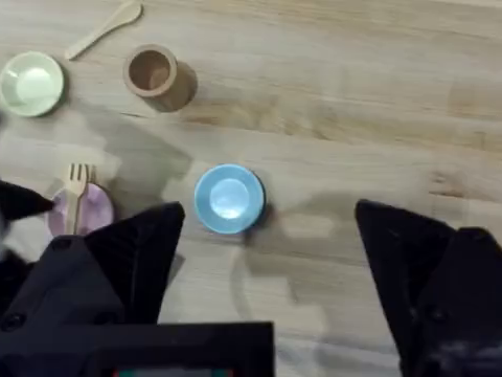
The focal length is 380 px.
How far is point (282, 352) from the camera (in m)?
0.42
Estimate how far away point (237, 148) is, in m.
0.44
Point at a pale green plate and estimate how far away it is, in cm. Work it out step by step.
Location: (29, 83)
Edge pixels: (32, 51), (32, 116)
Apparent size = 116 - 51 = 65 px
True size ~ 8.0 cm
Depth = focal length * true size / apparent size = 380 * 8.0 / 65 = 46.8 cm
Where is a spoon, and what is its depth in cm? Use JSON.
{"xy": [106, 29], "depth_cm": 46.5}
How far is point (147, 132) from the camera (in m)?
0.45
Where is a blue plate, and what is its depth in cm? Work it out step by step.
Location: (230, 197)
Edge pixels: (194, 199), (266, 199)
Apparent size = 266 - 194 = 72 px
True size ~ 8.1 cm
Depth = focal length * true size / apparent size = 380 * 8.1 / 72 = 42.8 cm
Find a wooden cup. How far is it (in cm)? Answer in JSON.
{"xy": [154, 74], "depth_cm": 42.9}
